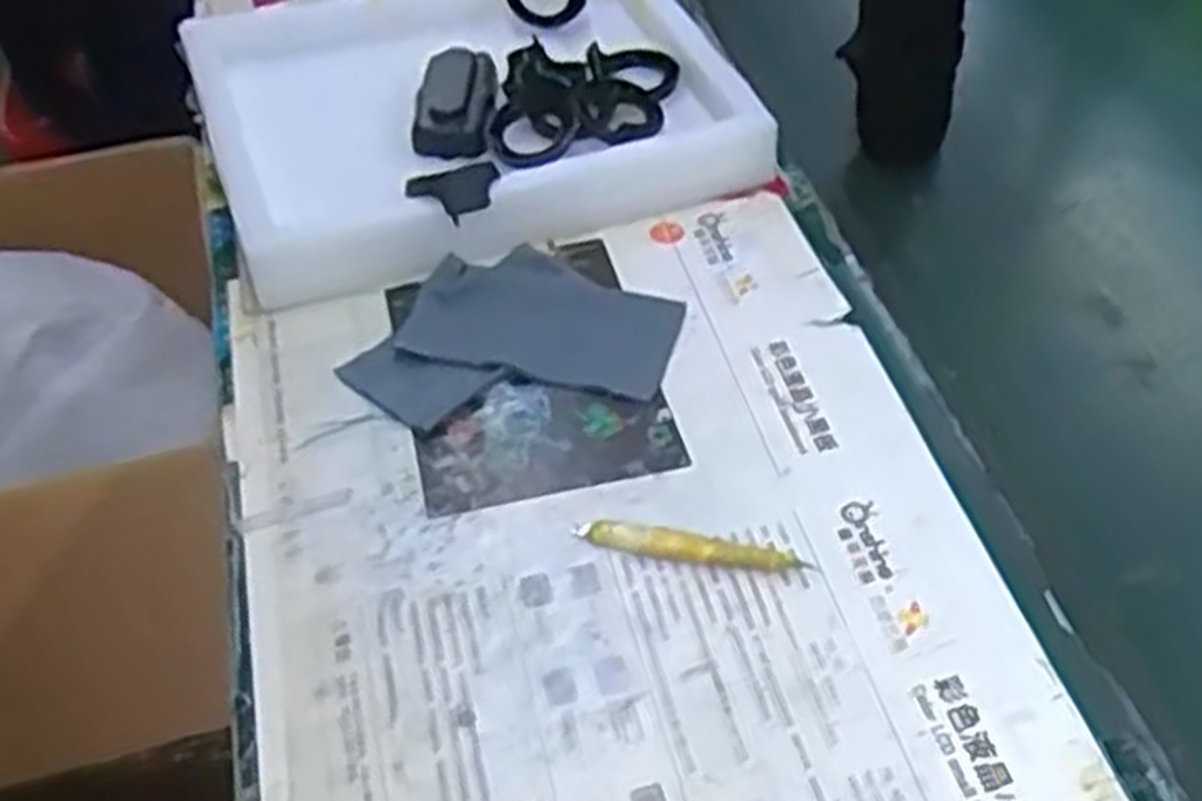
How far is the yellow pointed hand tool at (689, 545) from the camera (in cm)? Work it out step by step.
Opposite edges: (576, 529), (802, 565)
Physical span parallel to the image plane: about 11.7 cm
Span in the image = sqrt((802 - 576)^2 + (565 - 529)^2) = 229 px
Focal length: about 1170 px
Distance from the camera = focal length * physical span / span in the image = 1170 * 11.7 / 229 = 59.8 cm
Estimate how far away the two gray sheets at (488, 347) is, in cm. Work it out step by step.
Opposite edges: (337, 369), (683, 327)
Physical span parallel to the image plane: about 20.7 cm
Span in the image = sqrt((683 - 337)^2 + (369 - 327)^2) = 349 px
Distance from the camera = focal length * physical span / span in the image = 1170 * 20.7 / 349 = 69.4 cm
